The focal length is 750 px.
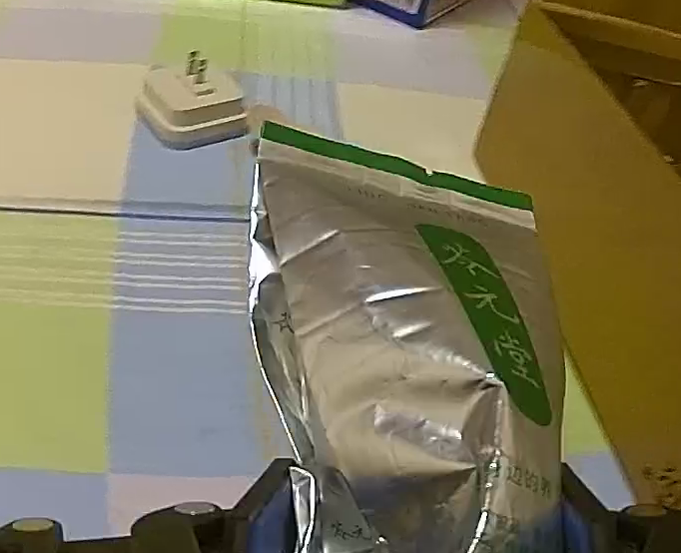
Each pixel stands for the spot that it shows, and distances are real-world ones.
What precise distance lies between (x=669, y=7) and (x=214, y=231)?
30.65 inches

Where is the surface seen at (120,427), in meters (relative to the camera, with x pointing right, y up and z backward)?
(-0.098, -0.065, -0.314)

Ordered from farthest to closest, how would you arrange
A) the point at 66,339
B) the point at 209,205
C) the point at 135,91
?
the point at 135,91, the point at 209,205, the point at 66,339

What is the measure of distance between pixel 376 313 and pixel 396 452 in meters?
0.03

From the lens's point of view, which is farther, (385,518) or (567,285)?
(567,285)

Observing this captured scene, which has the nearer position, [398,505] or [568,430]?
[398,505]

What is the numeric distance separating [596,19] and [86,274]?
14.28 inches

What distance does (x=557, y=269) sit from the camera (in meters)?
0.42

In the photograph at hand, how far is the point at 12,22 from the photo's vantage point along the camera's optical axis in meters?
0.56

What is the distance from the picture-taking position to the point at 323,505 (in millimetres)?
130

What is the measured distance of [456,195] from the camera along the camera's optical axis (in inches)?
7.22

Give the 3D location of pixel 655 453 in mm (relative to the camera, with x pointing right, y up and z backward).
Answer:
(147, -83, -321)

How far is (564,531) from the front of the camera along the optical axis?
0.12 m

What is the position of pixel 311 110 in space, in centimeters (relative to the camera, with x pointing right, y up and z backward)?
(-2.3, 12.3, -54.4)

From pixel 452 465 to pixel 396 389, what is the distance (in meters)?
0.02

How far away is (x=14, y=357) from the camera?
0.33 metres

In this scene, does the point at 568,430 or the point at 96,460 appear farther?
the point at 568,430

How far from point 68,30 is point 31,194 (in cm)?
21.5

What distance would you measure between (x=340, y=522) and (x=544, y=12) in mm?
417

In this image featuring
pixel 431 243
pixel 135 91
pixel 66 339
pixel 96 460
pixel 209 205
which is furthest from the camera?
pixel 135 91

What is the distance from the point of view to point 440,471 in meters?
0.13

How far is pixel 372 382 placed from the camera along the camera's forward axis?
137 mm

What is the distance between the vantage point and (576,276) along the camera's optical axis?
396 millimetres
